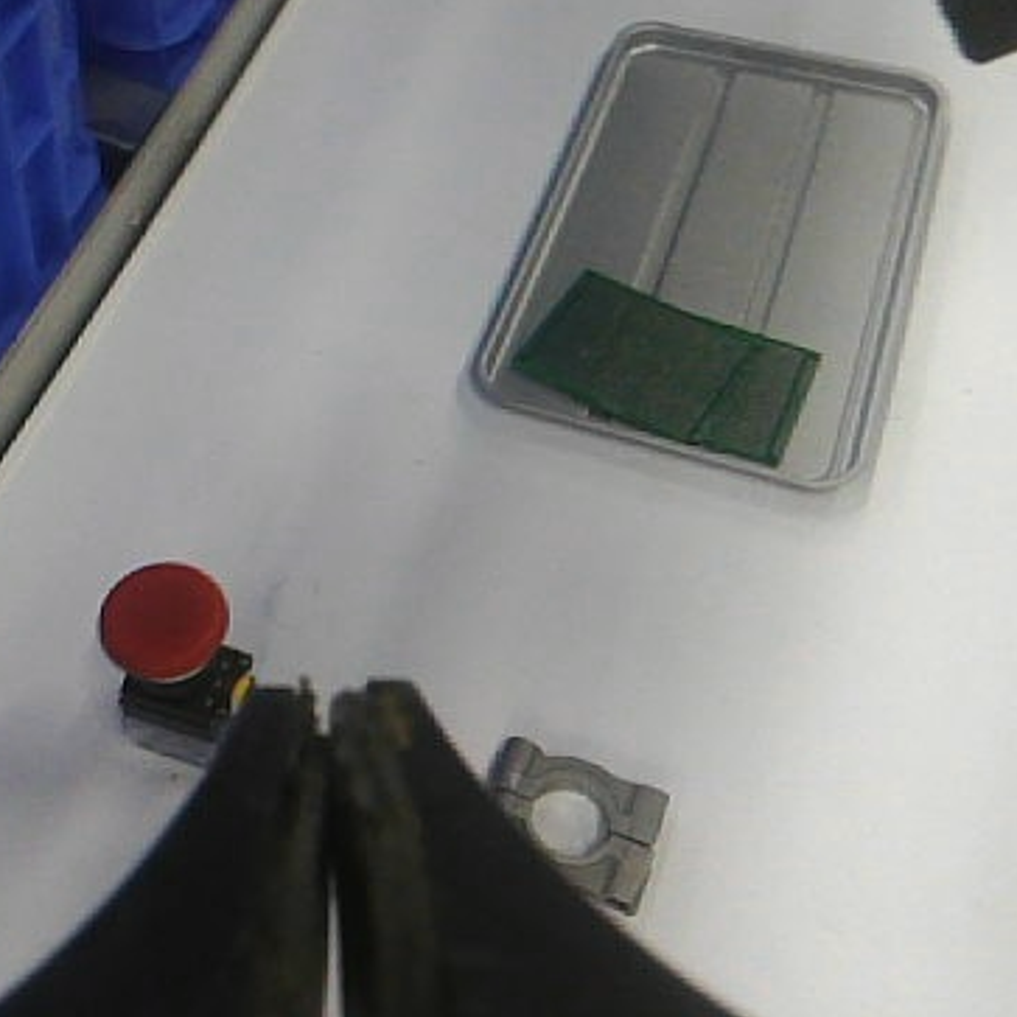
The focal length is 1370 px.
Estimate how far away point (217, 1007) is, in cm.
7.0
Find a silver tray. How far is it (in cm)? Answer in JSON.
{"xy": [735, 177], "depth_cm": 59.2}
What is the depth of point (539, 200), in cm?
59.4
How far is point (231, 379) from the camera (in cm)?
54.7
